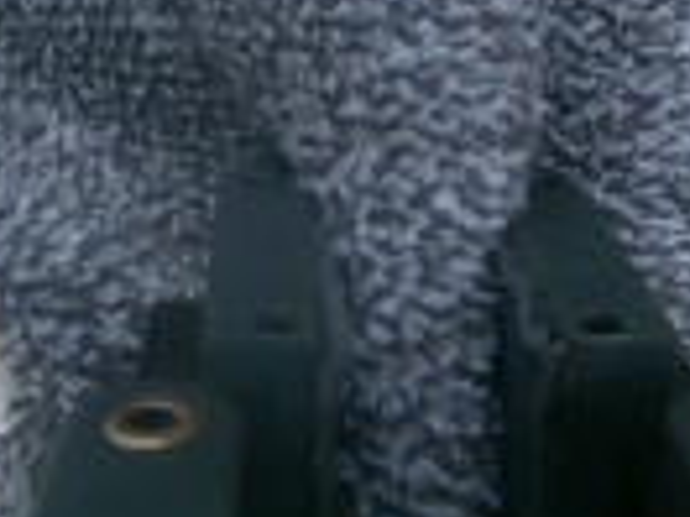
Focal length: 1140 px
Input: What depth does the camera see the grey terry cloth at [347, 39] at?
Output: 89 mm.
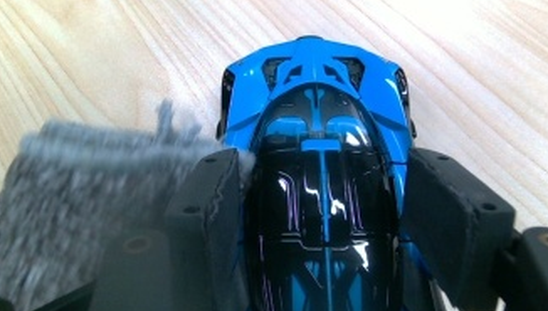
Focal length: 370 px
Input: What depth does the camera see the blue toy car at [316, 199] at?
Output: 85 mm.
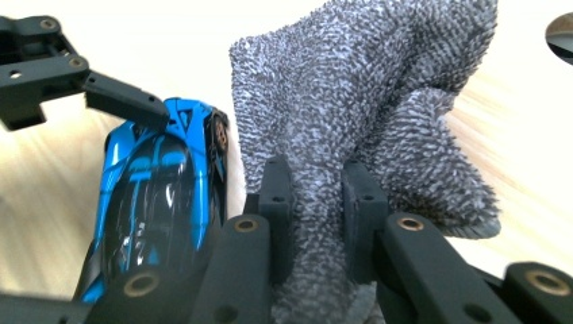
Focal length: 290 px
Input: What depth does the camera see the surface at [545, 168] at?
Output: 146 mm.
